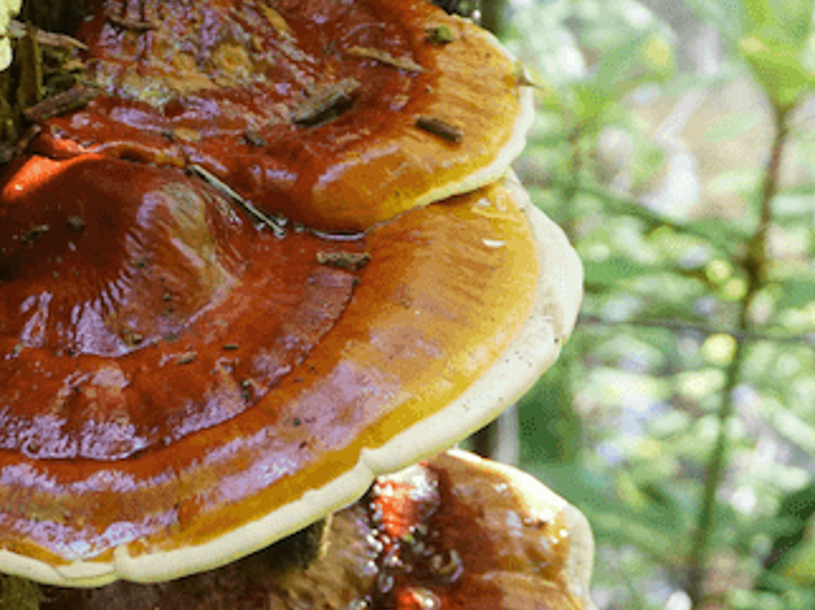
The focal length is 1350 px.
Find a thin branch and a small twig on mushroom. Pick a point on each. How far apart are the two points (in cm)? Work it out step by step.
Thin branch: at (707, 504), depth ≈ 74.7 cm
Small twig on mushroom: at (239, 198), depth ≈ 31.8 cm
Difference in the image plane ≈ 28.2 cm
Depth difference = 74.7 − 31.8 = 42.9 cm
Total distance = √(difference in the image plane² + depth difference²) = √(28.2² + 42.9²) = 51.3 cm
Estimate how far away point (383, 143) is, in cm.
31.5
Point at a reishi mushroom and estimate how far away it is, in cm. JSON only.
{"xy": [229, 274], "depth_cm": 30.7}
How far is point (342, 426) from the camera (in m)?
0.275
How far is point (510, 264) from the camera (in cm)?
30.4
